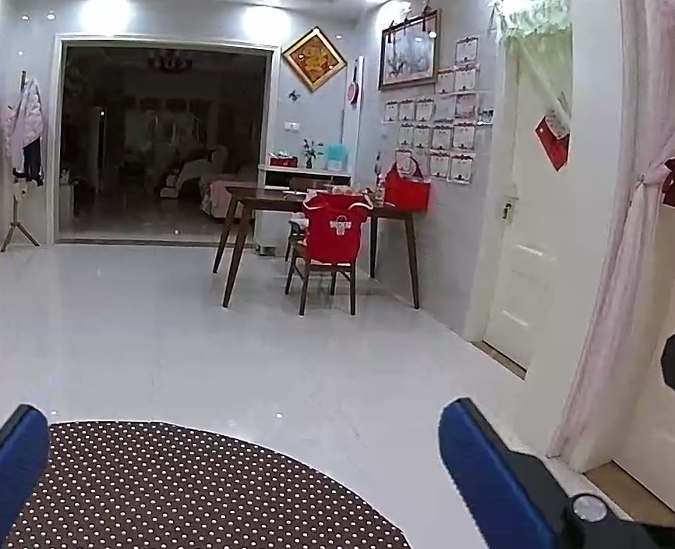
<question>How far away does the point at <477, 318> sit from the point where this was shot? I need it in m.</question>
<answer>3.0</answer>
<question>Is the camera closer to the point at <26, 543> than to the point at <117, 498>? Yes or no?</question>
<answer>yes</answer>
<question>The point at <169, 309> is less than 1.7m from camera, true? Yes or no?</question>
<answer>no</answer>
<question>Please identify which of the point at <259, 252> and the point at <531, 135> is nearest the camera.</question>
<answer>point at <531, 135></answer>
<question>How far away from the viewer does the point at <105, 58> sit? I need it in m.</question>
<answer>4.3</answer>
